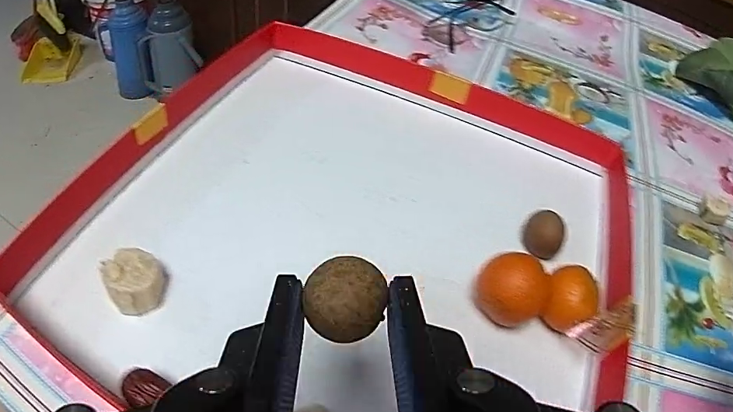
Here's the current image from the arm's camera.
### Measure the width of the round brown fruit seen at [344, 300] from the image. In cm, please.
2.0cm

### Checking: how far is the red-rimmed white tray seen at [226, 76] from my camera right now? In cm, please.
29.8cm

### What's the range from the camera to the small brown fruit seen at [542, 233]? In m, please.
0.226m

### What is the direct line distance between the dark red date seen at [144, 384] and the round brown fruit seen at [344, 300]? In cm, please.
9.6cm

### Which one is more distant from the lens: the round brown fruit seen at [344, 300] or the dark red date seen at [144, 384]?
The dark red date

